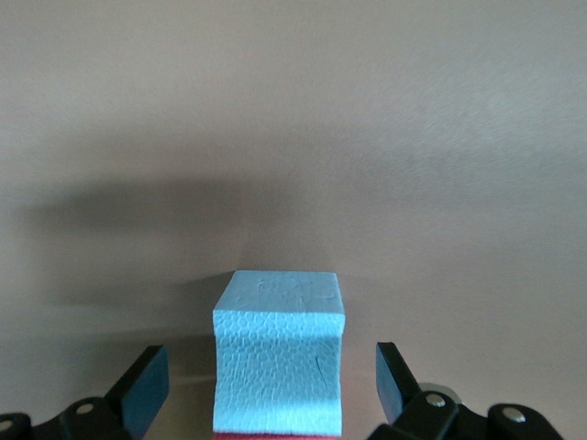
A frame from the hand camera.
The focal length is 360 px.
Checking: how far is the light blue foam cube at 278,340 from my camera right now, in centimetres? Just the number. 15.6
Please determine how far apart the light blue foam cube at 278,340 and the spot at 499,234 are. I need it in centimetres. Just the number. 14.7
How far off is the spot at 217,401 from whoever took this picture, in centimetres? Just the number. 16.0
Depth estimate for the spot at 367,291, please. I need it in centimetres. Just the number. 21.7
What's the camera's distance to the spot at 170,363, in centimetres? Just the number. 22.5
Find the depth of the spot at 499,234. I need it in centimetres. Just the number. 21.0
What's the camera depth reading for the spot at 562,324, in centimetres? Just the number. 21.7
